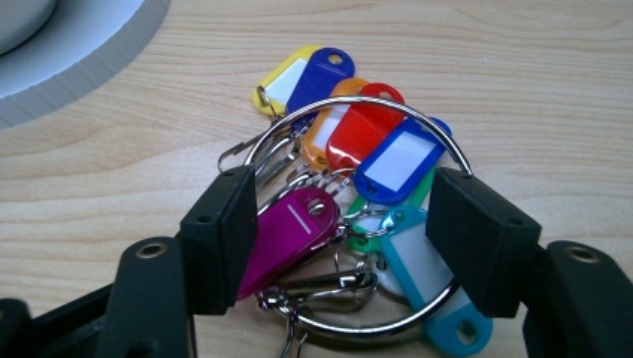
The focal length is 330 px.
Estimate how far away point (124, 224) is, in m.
0.125
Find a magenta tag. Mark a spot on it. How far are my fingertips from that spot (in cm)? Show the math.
Where the fingertips would meet: pixel (341, 203), depth ~ 11.2 cm
Magenta tag: pixel (297, 221), depth ~ 10.4 cm
Ahead = object depth - fingertip depth = 10.4 - 11.2 = -0.8 cm
Right of the fingertips ~ -1.5 cm
Down from the fingertips ~ 0.5 cm
Distance = sqrt(ahead**2 + right**2 + down**2) = sqrt((-0.8)**2 + (-1.5)**2 + 0.5**2) = 1.8 cm
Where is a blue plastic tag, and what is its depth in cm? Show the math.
Location: (396, 166)
Edges: (367, 197), (428, 133)
Size in pixels = sqrt((428 - 367)**2 + (197 - 133)**2) = 88 px
Actual size ~ 3.0 cm
Distance from the camera = focal length * actual size / size in pixels = 330 * 3.0 / 88 = 11.2 cm
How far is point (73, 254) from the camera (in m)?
0.121
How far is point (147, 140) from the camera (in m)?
0.142
